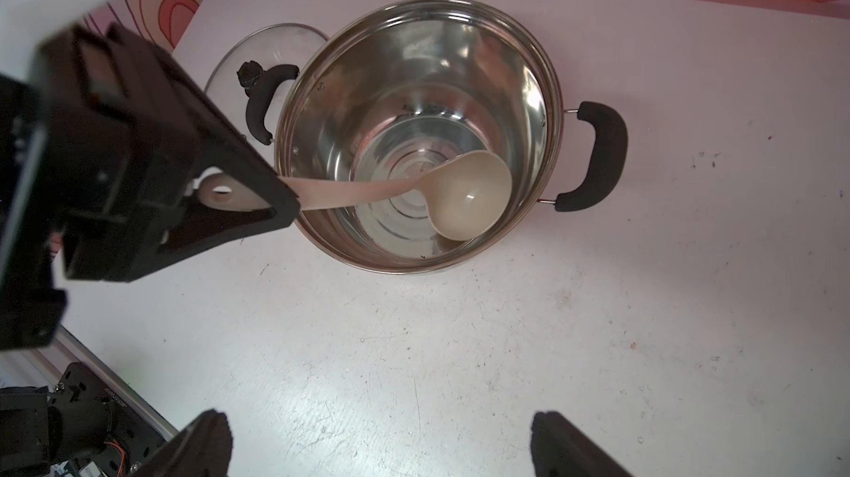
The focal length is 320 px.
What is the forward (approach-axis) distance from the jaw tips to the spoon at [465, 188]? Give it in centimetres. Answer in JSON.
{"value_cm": 26.0}
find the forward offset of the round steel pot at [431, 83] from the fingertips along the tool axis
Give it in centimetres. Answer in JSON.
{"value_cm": 35.5}
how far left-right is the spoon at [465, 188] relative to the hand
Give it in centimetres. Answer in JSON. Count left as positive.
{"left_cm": -8.0}
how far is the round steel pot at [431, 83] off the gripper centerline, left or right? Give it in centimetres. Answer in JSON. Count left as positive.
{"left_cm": -5.0}
